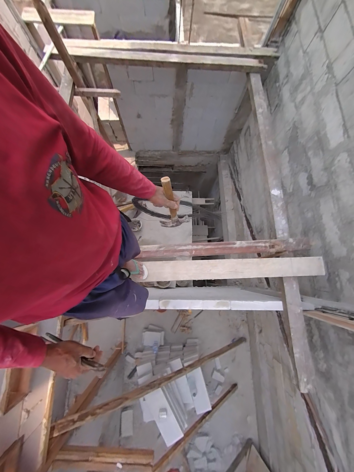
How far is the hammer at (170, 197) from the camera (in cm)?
66.9
